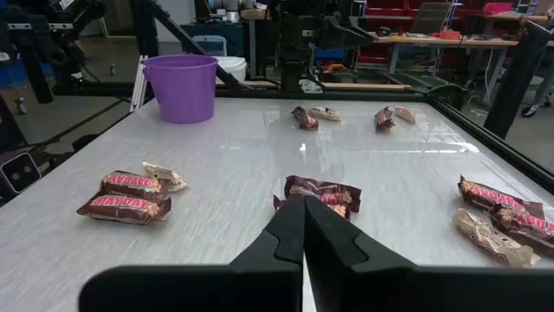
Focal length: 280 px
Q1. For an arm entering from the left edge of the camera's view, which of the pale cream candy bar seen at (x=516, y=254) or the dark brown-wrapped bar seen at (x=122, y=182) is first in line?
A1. the dark brown-wrapped bar

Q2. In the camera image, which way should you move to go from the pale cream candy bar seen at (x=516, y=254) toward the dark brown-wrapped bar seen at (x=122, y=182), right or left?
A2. left

